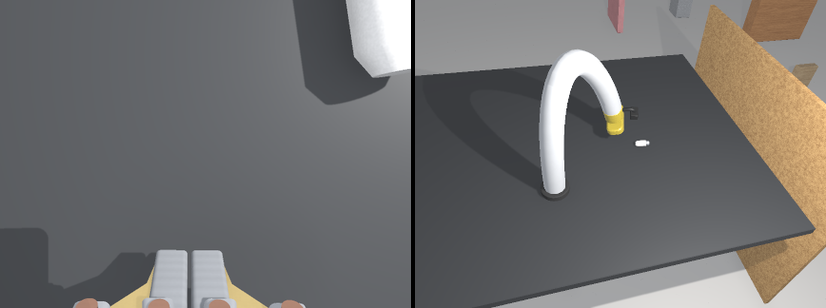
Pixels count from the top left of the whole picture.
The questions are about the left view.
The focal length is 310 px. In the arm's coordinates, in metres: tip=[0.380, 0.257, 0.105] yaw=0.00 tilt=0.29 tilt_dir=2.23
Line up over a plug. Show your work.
Plug: at (386, 8)
Spot straight below the gripper: (199, 258)
Offset right in the picture ≈ 0.051 m
Offset up in the picture ≈ 0.076 m
Picture right, in the arm's axes = (cos(yaw), sin(yaw)) = (cos(0.00), sin(0.00)) = (1.000, 0.000)
Picture up, in the arm's axes = (-sin(yaw), cos(yaw)) = (0.000, 1.000)
Move = offset right * picture right + offset up * picture up = 0.051 * (1.000, 0.000) + 0.076 * (0.000, 1.000) = (0.051, 0.076) m
Goal = tip + move = (0.380, 0.257) + (0.051, 0.076) = (0.431, 0.333) m
Length of the move = sqrt(0.051^2 + 0.076^2) = 0.092 m
Lined up already (within 0.02 m)? 0.092 >= 0.02, so no
